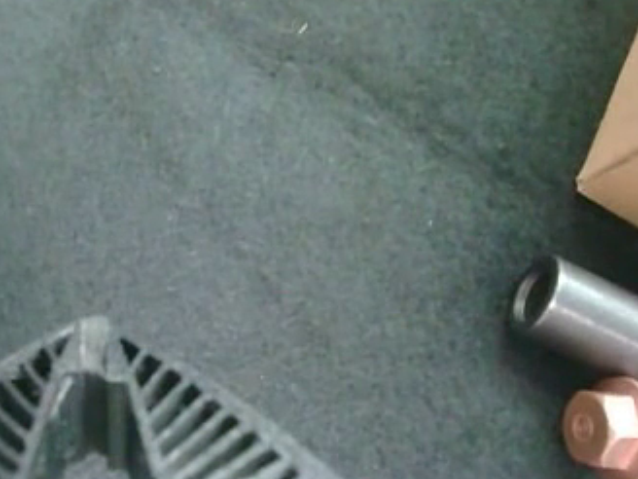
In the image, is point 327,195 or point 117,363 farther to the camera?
point 327,195

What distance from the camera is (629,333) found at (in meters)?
0.21

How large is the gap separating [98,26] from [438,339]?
113 millimetres

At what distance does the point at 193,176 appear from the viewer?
8.14 inches

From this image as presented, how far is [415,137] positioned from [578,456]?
0.274ft

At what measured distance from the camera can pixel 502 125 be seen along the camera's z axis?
0.23 metres

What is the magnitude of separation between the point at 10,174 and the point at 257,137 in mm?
60

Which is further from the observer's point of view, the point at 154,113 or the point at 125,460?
the point at 154,113

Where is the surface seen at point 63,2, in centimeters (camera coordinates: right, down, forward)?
(-6.4, -5.9, 21.3)

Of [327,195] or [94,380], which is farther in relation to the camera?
[327,195]

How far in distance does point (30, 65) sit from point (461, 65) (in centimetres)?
11.2

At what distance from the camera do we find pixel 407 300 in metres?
0.21

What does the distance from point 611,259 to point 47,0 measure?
15.4 centimetres

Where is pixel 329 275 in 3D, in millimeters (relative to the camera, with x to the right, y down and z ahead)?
(2, 8, 210)

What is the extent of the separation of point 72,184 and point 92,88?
0.084ft

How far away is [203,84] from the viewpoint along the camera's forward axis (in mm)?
216

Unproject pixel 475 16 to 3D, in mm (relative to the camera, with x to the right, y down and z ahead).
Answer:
(42, -60, 243)

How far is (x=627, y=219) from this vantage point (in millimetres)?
232

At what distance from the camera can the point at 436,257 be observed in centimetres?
21.9

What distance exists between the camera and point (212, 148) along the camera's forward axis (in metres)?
0.21

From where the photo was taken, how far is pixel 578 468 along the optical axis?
212mm
